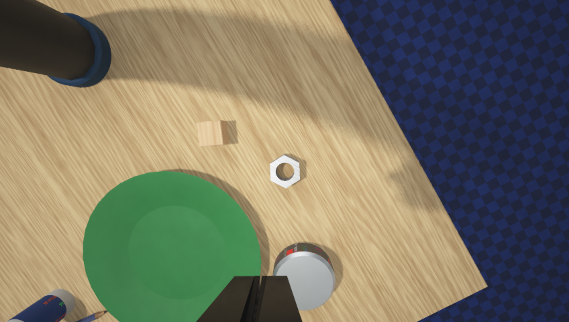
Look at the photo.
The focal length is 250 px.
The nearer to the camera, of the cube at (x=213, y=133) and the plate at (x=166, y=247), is the cube.
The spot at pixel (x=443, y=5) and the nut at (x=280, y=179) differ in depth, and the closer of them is the nut at (x=280, y=179).
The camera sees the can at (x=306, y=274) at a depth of 0.33 metres.
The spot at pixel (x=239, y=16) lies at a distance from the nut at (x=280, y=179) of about 0.22 metres.
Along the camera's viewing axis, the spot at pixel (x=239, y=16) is 0.33 metres out.
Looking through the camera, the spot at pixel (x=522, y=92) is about 1.10 metres away.
